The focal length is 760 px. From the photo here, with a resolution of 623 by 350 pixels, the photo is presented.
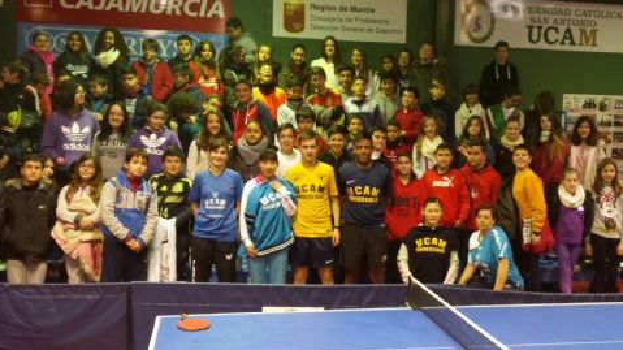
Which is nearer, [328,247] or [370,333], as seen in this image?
[370,333]

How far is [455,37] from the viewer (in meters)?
13.3

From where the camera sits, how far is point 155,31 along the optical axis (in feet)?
40.0

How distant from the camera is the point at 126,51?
11.6 metres

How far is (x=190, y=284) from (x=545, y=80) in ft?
29.9

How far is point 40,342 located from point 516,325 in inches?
165

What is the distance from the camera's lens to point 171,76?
1124 cm

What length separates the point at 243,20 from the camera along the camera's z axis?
12593 mm

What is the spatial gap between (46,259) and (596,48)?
10.4 metres

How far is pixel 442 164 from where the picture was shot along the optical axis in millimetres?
8367

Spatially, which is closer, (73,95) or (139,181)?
(139,181)

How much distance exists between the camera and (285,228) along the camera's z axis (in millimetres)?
7800

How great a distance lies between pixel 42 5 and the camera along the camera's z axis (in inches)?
470

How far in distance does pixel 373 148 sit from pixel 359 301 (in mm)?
2223

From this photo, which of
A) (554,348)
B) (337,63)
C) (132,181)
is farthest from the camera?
(337,63)

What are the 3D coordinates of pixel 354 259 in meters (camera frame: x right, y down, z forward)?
(0.47, 0.92, 8.26)

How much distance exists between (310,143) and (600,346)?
4.05m

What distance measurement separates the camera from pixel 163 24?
1224 centimetres

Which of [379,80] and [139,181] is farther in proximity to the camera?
[379,80]

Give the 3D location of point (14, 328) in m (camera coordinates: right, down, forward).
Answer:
(-2.62, 1.36, 6.82)

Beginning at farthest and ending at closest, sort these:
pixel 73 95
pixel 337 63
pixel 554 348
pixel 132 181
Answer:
pixel 337 63 > pixel 73 95 > pixel 132 181 > pixel 554 348

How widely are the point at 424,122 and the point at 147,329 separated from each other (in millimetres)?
4313

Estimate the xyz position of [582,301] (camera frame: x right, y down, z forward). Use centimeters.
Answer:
(250, 117, 691)
